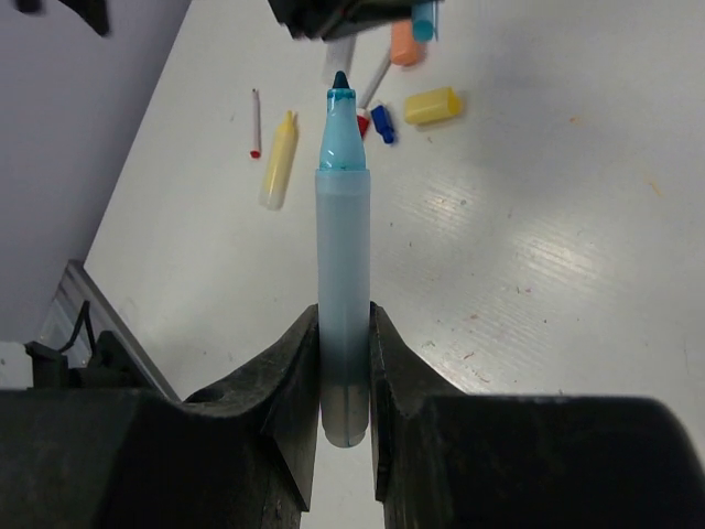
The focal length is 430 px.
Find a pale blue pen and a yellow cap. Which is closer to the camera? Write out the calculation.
Pale blue pen: at (342, 175), depth ≈ 10.5 cm
Yellow cap: at (434, 105), depth ≈ 33.9 cm
Compare the depths: 10.5 < 33.9
Closer: pale blue pen
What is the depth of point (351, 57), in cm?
42.3
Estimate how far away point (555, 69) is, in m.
0.305
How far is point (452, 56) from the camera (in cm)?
35.7
